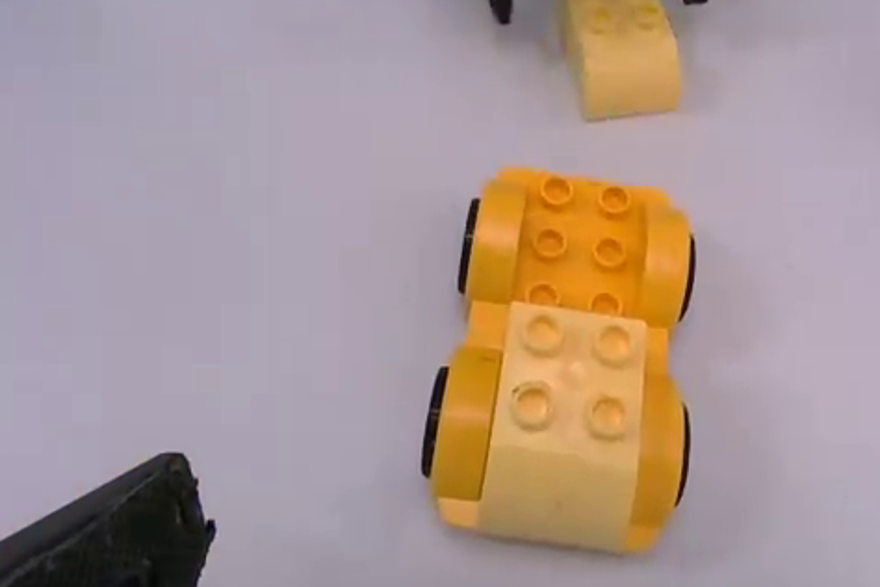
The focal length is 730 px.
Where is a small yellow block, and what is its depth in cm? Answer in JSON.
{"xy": [615, 28], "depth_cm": 23.3}
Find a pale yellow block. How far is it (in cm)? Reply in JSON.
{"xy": [567, 437], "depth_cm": 15.4}
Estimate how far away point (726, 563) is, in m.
0.182
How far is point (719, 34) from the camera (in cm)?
26.6
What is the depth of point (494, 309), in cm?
18.5
